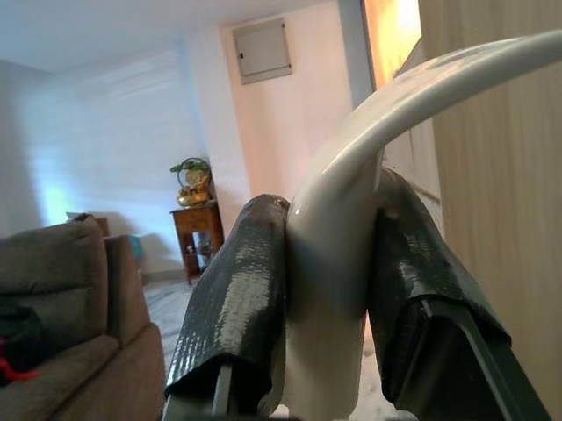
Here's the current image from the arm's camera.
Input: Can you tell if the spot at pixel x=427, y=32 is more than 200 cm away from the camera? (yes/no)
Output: no
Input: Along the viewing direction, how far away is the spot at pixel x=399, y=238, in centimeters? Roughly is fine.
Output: approx. 7 cm
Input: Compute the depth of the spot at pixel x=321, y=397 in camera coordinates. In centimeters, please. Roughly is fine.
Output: approx. 10 cm
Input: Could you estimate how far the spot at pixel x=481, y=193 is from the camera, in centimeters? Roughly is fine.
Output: approx. 98 cm
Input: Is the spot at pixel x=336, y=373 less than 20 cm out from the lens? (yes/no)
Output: yes
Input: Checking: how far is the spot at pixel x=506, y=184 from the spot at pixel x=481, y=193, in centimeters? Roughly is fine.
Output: approx. 6 cm
